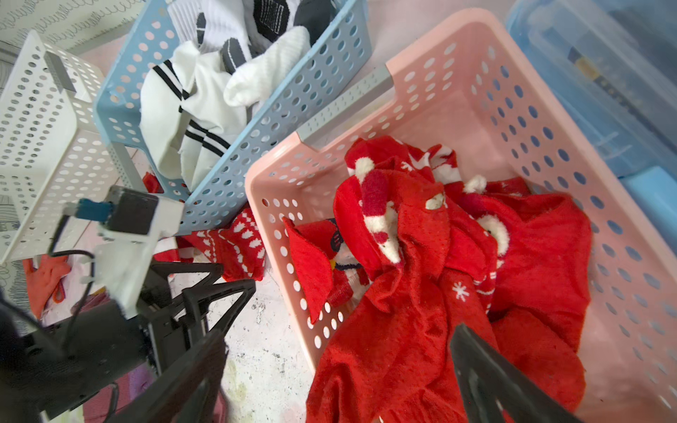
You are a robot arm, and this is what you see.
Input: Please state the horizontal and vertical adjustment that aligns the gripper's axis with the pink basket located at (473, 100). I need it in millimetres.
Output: Move 119 millimeters right and 73 millimeters up to align with the pink basket located at (473, 100).
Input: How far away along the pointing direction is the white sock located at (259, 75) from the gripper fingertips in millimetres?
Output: It's 155 millimeters.
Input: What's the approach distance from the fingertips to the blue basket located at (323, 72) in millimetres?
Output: The blue basket located at (323, 72) is 177 millimeters ahead.
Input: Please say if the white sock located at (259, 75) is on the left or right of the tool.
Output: Left, as far as I can tell.
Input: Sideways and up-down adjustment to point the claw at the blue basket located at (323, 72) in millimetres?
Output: Go 13 millimeters left and 93 millimeters up.
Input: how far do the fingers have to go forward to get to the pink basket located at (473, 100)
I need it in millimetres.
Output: Close to 162 millimeters.
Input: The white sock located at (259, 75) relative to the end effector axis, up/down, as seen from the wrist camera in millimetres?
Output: Just 91 millimeters up.
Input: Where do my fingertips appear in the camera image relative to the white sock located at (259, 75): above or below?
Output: In the camera image, the fingertips are below the white sock located at (259, 75).
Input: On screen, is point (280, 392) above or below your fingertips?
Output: In the picture, point (280, 392) is below the fingertips.
